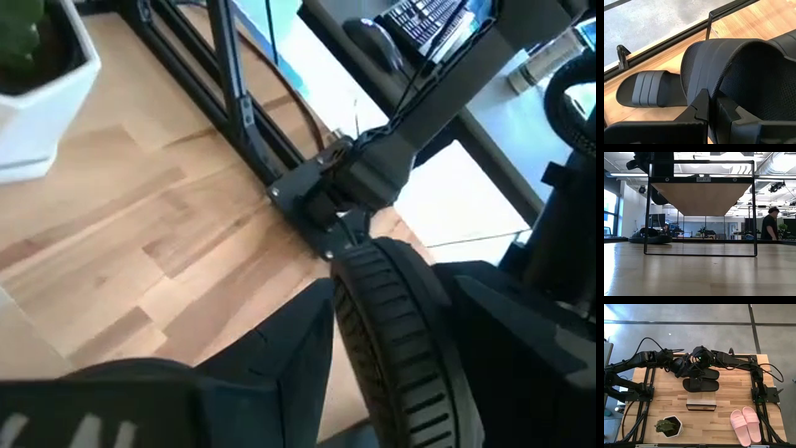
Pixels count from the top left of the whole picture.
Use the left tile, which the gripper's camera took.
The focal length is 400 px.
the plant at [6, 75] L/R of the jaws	left
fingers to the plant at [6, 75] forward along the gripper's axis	19.5 centimetres
